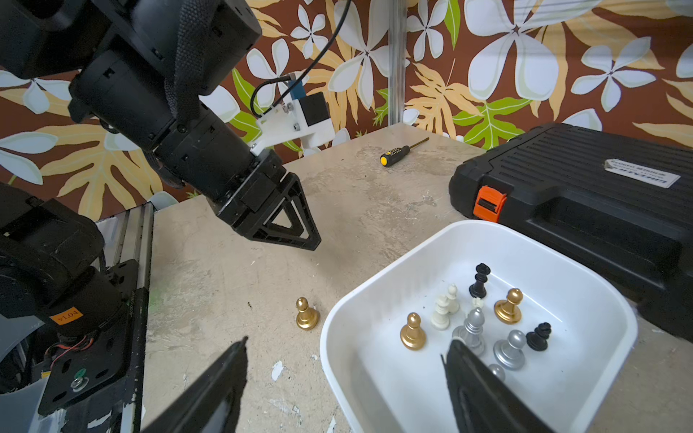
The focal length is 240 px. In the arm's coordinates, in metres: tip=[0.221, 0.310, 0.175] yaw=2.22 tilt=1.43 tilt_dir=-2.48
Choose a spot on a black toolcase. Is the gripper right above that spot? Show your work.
Black toolcase: at (617, 221)
Going straight down, the gripper lands: below the image
Error right in the image ≈ 0.292 m
Error up in the image ≈ 0.170 m
Image right, in the arm's axes = (cos(yaw), sin(yaw)) = (cos(2.22), sin(2.22)) = (-0.605, 0.797)
Image up, in the arm's axes = (-sin(yaw), cos(yaw)) = (-0.797, -0.605)
Move = error right × image right + error up × image up = 0.292 × (-0.605, 0.797) + 0.170 × (-0.797, -0.605) = (-0.312, 0.130) m
Goal = tip + move = (0.221, 0.310) + (-0.312, 0.130) = (-0.091, 0.440) m
Distance to move = √((-0.312)² + 0.130²) = 0.338 m
Lined up (within 0.02 m)? 0.338 ≥ 0.02, so no
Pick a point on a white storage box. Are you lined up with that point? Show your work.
White storage box: at (388, 384)
Going straight down, the gripper lands: below the image
Error right in the image ≈ 0.024 m
Error up in the image ≈ 0.056 m
Image right, in the arm's axes = (cos(yaw), sin(yaw)) = (cos(2.22), sin(2.22)) = (-0.605, 0.797)
Image up, in the arm's axes = (-sin(yaw), cos(yaw)) = (-0.797, -0.605)
Move = error right × image right + error up × image up = 0.024 × (-0.605, 0.797) + 0.056 × (-0.797, -0.605) = (-0.059, -0.015) m
Goal = tip + move = (0.221, 0.310) + (-0.059, -0.015) = (0.162, 0.295) m
Distance to move = √((-0.059)² + (-0.015)²) = 0.061 m
Lined up (within 0.02 m)? 0.061 ≥ 0.02, so no
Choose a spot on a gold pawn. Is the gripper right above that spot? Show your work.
Gold pawn: at (506, 309)
Going straight down, the gripper lands: below the image
Error right in the image ≈ 0.157 m
Error up in the image ≈ 0.113 m
Image right, in the arm's axes = (cos(yaw), sin(yaw)) = (cos(2.22), sin(2.22)) = (-0.605, 0.797)
Image up, in the arm's axes = (-sin(yaw), cos(yaw)) = (-0.797, -0.605)
Move = error right × image right + error up × image up = 0.157 × (-0.605, 0.797) + 0.113 × (-0.797, -0.605) = (-0.185, 0.057) m
Goal = tip + move = (0.221, 0.310) + (-0.185, 0.057) = (0.036, 0.367) m
Distance to move = √((-0.185)² + 0.057²) = 0.194 m
Lined up (within 0.02 m)? 0.194 ≥ 0.02, so no
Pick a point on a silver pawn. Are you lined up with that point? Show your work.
Silver pawn: at (509, 354)
Going straight down, the gripper lands: below the image
Error right in the image ≈ 0.139 m
Error up in the image ≈ 0.070 m
Image right, in the arm's axes = (cos(yaw), sin(yaw)) = (cos(2.22), sin(2.22)) = (-0.605, 0.797)
Image up, in the arm's axes = (-sin(yaw), cos(yaw)) = (-0.797, -0.605)
Move = error right × image right + error up × image up = 0.139 × (-0.605, 0.797) + 0.070 × (-0.797, -0.605) = (-0.140, 0.068) m
Goal = tip + move = (0.221, 0.310) + (-0.140, 0.068) = (0.081, 0.378) m
Distance to move = √((-0.140)² + 0.068²) = 0.156 m
Lined up (within 0.02 m)? 0.156 ≥ 0.02, so no
